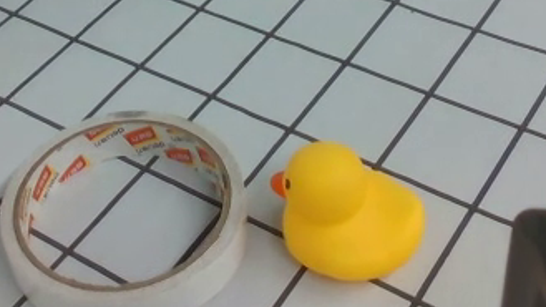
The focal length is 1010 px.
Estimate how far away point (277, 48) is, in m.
0.47
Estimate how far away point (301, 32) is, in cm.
47.8
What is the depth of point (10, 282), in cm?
37.6
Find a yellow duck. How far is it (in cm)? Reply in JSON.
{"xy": [346, 211], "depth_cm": 35.9}
